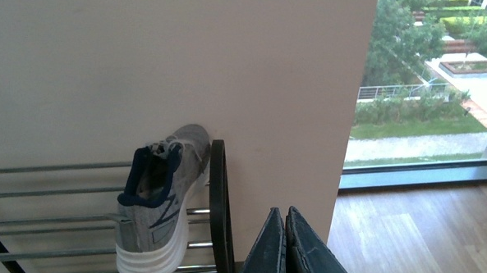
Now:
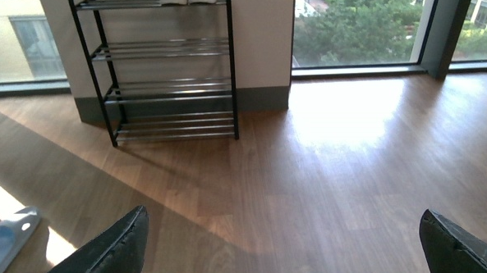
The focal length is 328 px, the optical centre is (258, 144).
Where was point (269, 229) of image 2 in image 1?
hidden
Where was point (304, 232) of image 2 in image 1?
hidden
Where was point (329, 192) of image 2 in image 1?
hidden
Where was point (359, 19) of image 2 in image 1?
hidden
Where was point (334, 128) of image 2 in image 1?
hidden
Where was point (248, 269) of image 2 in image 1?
out of view
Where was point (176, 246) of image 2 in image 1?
hidden
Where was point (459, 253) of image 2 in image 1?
on the gripper
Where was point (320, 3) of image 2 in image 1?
out of view
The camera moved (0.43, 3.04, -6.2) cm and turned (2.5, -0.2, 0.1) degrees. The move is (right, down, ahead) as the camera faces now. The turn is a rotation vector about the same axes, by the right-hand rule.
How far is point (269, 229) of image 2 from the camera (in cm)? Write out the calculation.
In image 1: hidden, so can't triangulate
Depth ≈ 87.2 cm
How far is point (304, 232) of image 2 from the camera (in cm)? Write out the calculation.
In image 1: hidden, so can't triangulate
Depth ≈ 86.5 cm
